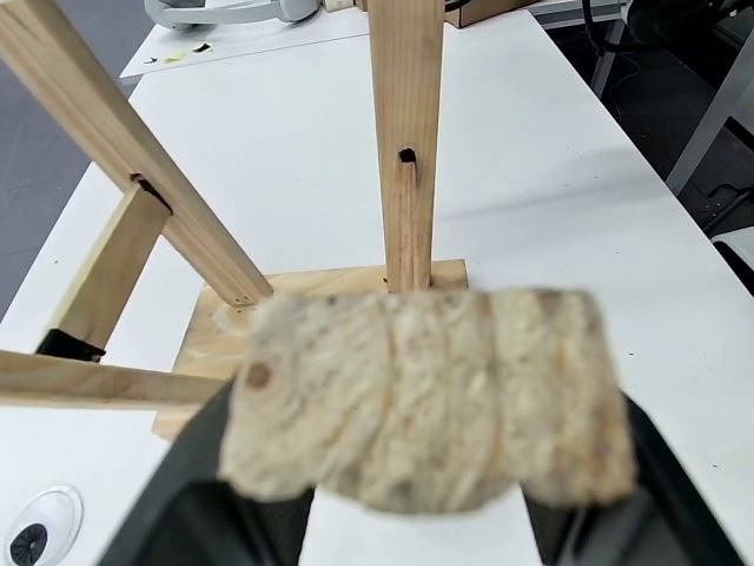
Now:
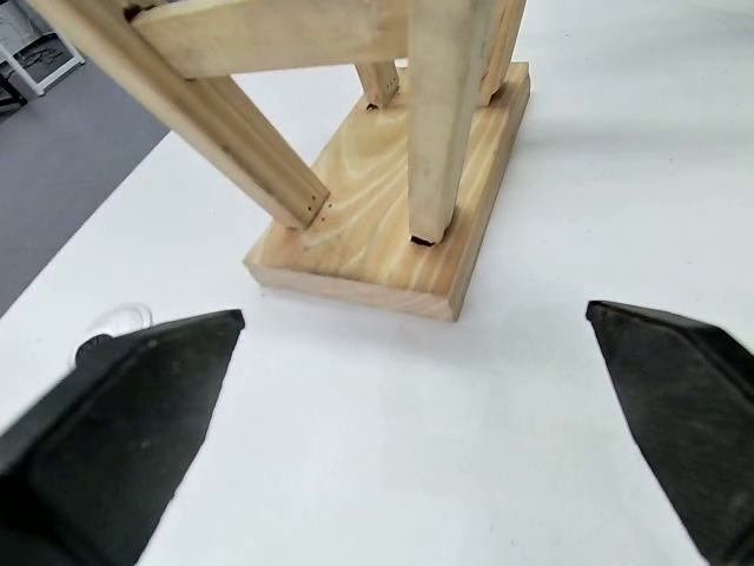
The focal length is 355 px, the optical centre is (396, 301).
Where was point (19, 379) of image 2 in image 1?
out of view
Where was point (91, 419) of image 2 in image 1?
on the gripper
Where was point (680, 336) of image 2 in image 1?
on the gripper
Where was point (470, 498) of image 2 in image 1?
out of view
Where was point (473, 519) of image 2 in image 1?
out of view
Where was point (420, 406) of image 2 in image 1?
[333, 514]
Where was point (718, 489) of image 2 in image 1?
on the gripper
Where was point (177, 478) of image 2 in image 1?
on the gripper
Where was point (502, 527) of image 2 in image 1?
out of view
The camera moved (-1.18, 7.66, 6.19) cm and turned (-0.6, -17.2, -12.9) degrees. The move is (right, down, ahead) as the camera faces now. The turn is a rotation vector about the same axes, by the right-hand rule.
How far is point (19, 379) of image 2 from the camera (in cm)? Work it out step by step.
Match in image 1: out of view, so can't triangulate
Estimated depth ~ 23.5 cm
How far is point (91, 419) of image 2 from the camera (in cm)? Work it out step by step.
Match in image 1: it moves with the camera, so can't triangulate
Estimated depth ~ 5.3 cm
